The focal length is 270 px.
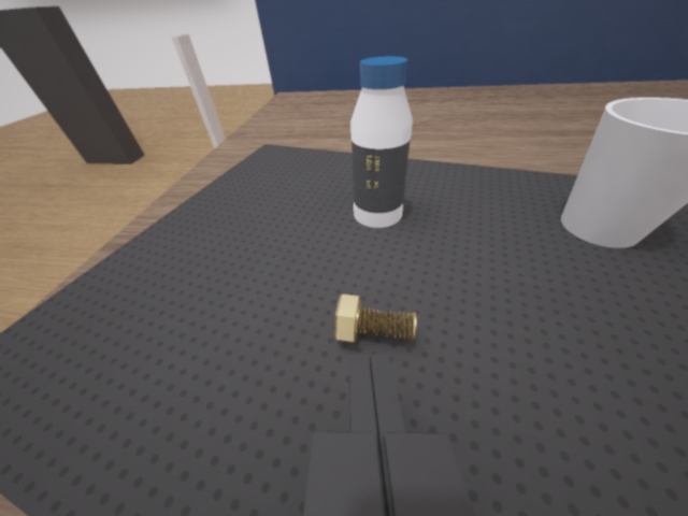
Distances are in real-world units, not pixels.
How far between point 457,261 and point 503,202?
100mm

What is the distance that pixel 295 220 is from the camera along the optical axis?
0.830 feet

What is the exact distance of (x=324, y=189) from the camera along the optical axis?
0.291 m

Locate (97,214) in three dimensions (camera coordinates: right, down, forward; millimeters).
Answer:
(-1514, -267, 1658)

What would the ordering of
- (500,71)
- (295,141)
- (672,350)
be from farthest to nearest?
1. (500,71)
2. (295,141)
3. (672,350)

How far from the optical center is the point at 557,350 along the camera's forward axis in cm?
15.1

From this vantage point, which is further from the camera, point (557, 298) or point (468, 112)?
point (468, 112)

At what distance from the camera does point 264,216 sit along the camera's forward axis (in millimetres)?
261

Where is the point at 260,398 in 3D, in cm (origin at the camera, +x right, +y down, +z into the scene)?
(-4.3, 7.3, 14.1)

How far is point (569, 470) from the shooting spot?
0.373 feet

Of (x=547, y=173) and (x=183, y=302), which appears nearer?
(x=183, y=302)

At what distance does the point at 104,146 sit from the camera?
2.094 metres

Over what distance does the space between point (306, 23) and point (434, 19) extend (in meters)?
0.242

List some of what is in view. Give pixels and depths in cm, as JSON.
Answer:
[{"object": "bolt", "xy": [370, 320], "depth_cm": 15.1}, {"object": "cup", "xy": [631, 172], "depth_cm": 16.9}, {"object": "bottle", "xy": [381, 142], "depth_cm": 18.8}]

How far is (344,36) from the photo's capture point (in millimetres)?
532

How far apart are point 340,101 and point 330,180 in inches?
12.62

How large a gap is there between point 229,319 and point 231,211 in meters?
0.133

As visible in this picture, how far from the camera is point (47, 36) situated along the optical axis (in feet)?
5.318
